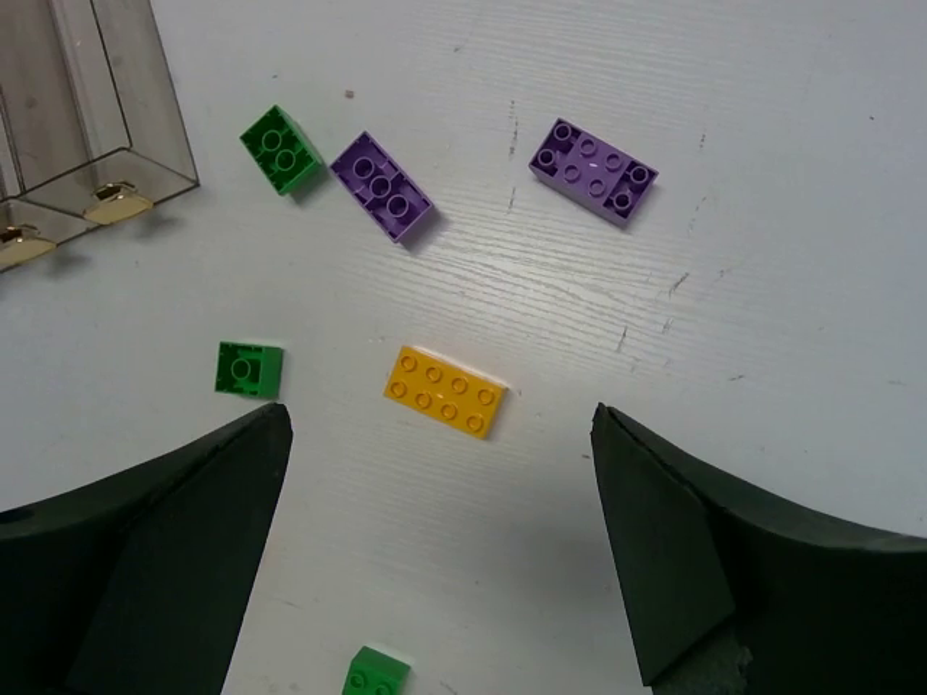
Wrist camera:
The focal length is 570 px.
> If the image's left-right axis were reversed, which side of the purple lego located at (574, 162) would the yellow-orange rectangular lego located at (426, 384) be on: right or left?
right
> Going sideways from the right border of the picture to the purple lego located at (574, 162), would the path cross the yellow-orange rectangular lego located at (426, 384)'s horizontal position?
no
